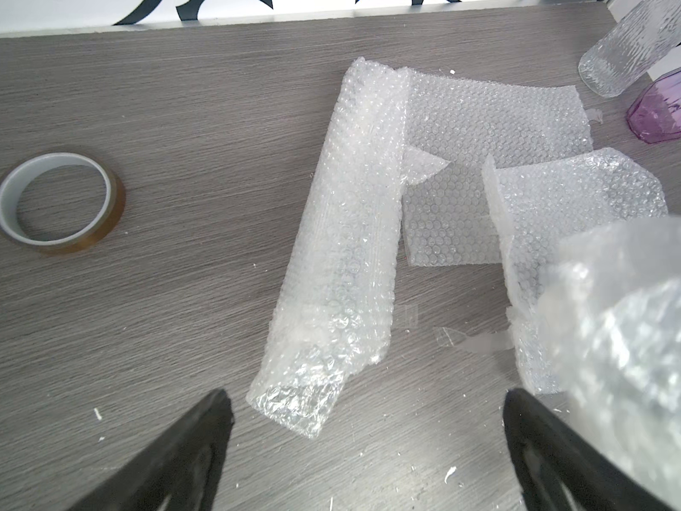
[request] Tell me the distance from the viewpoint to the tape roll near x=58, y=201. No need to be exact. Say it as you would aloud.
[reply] Two hundred eighty-one millimetres.
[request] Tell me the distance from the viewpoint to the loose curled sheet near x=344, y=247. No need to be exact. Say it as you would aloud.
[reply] Two hundred sixteen millimetres.
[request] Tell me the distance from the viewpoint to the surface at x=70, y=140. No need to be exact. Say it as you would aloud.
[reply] Two hundred ninety-seven millimetres.
